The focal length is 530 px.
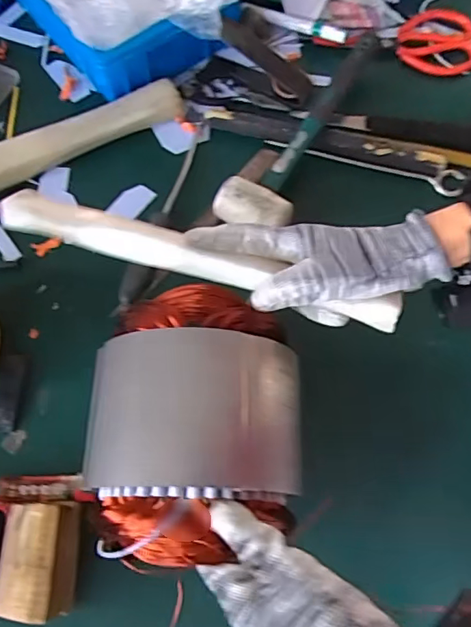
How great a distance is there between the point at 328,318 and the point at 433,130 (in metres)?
0.346

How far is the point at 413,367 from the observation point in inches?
19.75

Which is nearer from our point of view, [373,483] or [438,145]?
[373,483]

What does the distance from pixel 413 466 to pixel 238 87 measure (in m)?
0.453

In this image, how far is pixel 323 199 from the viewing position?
60.6 centimetres

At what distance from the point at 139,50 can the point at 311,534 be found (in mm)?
495

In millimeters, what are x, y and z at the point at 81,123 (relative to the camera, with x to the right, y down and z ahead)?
(-165, -204, 562)

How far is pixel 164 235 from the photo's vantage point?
388 millimetres

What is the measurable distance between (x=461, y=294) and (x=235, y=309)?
0.156 m

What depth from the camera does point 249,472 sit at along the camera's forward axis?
0.342m

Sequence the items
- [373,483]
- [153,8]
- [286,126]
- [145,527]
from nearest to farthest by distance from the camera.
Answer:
[145,527] < [373,483] < [153,8] < [286,126]

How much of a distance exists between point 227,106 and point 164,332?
36.0 cm

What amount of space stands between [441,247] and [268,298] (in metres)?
0.114

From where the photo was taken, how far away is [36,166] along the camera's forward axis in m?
0.563

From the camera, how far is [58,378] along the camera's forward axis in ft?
1.616

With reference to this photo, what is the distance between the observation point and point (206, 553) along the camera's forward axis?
1.034 ft

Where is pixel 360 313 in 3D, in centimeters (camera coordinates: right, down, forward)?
(8.4, 0.0, 35.7)

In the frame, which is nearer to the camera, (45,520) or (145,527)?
(145,527)

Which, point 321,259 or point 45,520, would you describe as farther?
point 45,520

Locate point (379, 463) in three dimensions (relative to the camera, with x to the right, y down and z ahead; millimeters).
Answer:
(129, 135, 477)

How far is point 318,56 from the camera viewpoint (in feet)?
2.093

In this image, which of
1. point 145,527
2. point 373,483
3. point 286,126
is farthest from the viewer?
point 286,126

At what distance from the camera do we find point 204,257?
0.377 m
